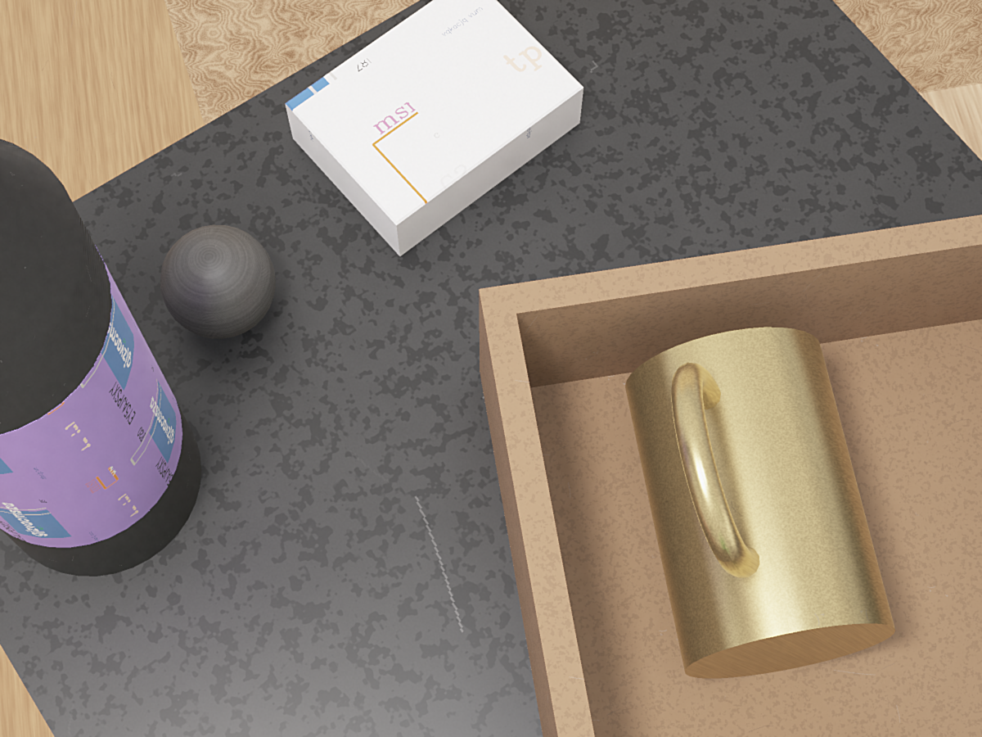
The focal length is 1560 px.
1. I'd like the distance from the camera to the spot at (831, 434). (Unit: cm)
52.0cm.
2. How much further from the camera does the spot at (309, 54) appear to be than the ball near (218, 282)? (Unit: cm)
45.7cm.
3. Can you tell how far the mug near (777, 497) is from the camera? (Unit: cm)
50.0cm.
